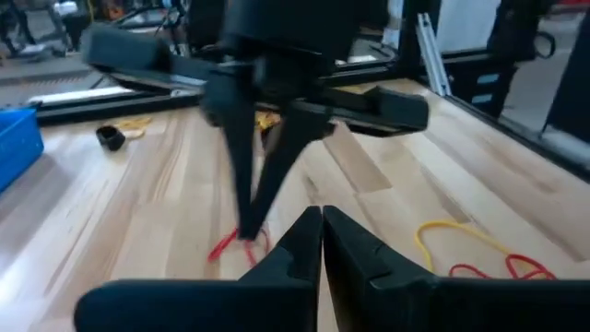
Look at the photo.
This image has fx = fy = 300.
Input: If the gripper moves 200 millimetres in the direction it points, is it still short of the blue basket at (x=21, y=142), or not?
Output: yes
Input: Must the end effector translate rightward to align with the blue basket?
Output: no
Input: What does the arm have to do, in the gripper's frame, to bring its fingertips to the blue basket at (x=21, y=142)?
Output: 361 millimetres left; 42 millimetres down; 266 millimetres forward
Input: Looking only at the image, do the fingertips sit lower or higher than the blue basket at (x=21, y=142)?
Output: lower
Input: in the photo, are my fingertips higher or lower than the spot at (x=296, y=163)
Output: lower
